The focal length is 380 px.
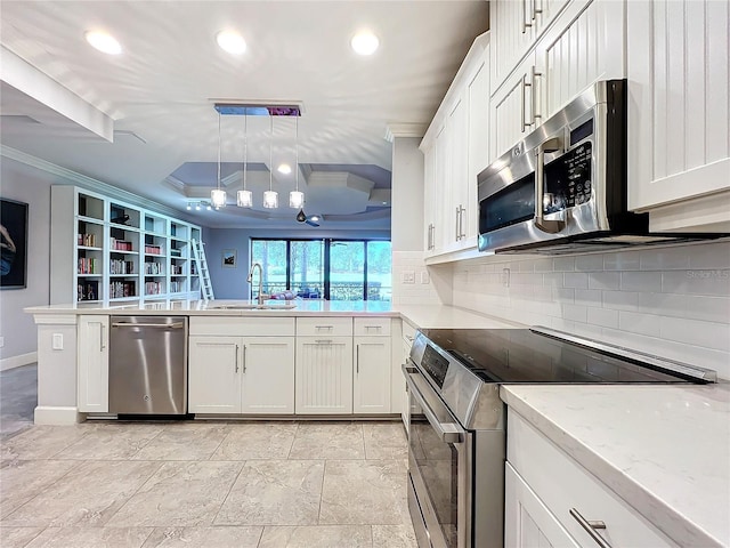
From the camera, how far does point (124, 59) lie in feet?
7.89

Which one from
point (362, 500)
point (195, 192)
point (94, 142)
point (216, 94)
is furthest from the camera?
point (195, 192)

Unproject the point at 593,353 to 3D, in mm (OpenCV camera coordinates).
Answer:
(786, 273, 1309)

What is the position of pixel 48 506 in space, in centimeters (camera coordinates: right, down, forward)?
(-154, 113, 186)

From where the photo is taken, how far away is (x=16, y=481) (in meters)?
2.08

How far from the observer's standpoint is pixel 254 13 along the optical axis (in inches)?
78.2

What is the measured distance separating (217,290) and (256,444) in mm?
7455

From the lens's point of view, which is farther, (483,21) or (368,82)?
(368,82)

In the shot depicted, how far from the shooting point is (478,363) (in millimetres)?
1143

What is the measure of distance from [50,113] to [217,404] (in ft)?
8.17

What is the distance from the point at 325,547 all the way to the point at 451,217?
186 centimetres

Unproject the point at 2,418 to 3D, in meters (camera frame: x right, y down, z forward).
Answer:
(-2.83, 1.13, 2.98)

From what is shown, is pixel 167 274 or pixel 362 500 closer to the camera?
pixel 362 500

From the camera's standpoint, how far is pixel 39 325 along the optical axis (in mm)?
2910

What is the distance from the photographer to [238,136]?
12.1ft

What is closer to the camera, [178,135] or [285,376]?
[285,376]

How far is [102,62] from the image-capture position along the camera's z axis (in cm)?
244

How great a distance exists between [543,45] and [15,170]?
5452 millimetres

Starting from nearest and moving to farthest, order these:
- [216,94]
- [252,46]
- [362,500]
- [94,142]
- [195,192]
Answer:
1. [362,500]
2. [252,46]
3. [216,94]
4. [94,142]
5. [195,192]

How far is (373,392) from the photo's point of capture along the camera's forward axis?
290 centimetres

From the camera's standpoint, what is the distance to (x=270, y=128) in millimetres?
3512

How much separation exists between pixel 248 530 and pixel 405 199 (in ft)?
8.61

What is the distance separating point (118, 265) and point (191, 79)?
14.1ft
